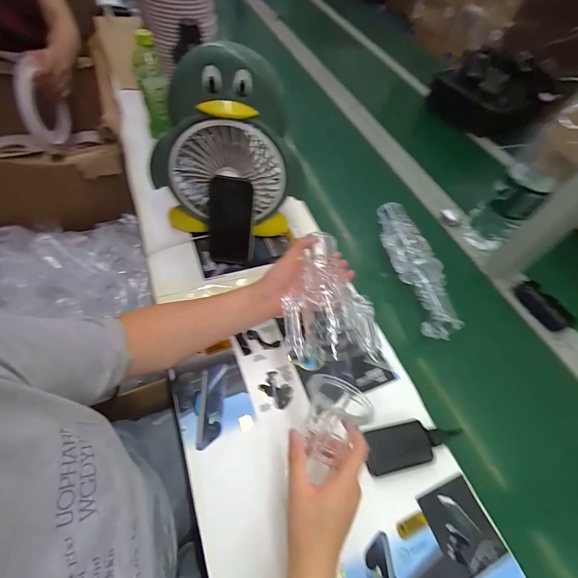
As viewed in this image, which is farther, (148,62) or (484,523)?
(148,62)

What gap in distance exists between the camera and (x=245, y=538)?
1.189 ft

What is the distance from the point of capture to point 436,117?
1194mm

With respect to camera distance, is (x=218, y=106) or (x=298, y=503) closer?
(x=298, y=503)

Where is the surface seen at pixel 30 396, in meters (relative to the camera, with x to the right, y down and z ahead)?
(-0.202, 0.084, 0.244)

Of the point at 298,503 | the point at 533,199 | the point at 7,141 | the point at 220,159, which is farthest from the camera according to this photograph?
the point at 7,141

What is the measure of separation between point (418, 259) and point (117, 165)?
0.688 m

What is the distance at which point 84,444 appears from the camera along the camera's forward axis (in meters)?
0.276

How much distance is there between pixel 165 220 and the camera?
0.603 m

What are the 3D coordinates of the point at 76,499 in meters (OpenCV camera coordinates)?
(-0.172, 0.170, 0.254)

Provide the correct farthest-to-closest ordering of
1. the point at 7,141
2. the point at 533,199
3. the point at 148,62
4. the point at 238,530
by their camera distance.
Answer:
the point at 7,141
the point at 148,62
the point at 533,199
the point at 238,530

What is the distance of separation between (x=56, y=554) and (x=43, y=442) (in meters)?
0.077

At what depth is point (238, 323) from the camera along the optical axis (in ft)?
1.430

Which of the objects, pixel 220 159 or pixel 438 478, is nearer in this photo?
pixel 438 478

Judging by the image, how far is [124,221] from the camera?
699 millimetres

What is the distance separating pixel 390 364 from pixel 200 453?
30.0 cm

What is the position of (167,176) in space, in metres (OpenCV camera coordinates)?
(-0.208, -0.192, 0.536)

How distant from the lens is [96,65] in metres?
0.940

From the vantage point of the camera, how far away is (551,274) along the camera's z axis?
753 mm

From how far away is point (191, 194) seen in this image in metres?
0.559

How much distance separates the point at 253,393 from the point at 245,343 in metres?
0.078

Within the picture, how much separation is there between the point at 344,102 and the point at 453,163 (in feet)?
1.778

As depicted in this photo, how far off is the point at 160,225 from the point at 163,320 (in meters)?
0.255
